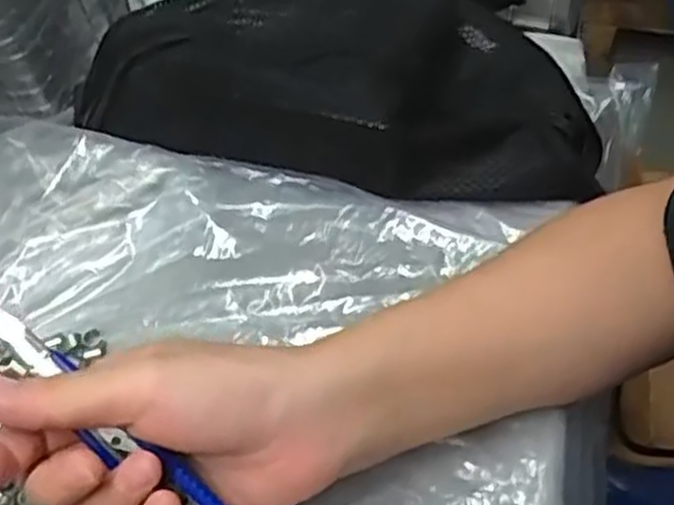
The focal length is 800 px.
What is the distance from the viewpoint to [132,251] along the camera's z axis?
43.2 cm

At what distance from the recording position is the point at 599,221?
14.14 inches

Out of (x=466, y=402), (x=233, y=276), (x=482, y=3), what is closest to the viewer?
(x=466, y=402)

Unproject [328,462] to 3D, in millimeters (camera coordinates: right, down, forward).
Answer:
(-3, 78, 297)

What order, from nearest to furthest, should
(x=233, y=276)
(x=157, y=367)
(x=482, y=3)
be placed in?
(x=157, y=367)
(x=233, y=276)
(x=482, y=3)

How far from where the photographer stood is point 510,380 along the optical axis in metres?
0.326

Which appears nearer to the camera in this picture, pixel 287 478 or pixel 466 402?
pixel 287 478

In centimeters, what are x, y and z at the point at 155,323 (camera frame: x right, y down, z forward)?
(-9.1, 3.6, 41.2)

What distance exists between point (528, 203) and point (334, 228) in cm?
10.7

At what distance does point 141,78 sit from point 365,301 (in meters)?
0.168

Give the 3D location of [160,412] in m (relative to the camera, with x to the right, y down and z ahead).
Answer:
(-0.060, 0.055, 0.278)

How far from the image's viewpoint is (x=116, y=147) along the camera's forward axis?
0.461 m

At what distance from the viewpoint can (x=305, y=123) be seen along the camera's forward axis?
0.423m

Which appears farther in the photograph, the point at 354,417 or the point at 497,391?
the point at 497,391

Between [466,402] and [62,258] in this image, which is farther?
[62,258]

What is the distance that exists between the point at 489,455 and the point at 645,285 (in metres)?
0.101

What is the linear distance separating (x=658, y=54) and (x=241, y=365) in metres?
1.460

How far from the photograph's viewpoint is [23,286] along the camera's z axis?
41.7cm

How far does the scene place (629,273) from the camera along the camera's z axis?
0.336 metres

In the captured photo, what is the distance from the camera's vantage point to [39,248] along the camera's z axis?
433 mm

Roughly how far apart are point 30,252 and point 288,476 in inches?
8.42

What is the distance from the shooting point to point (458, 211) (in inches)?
17.19

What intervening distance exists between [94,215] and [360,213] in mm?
144
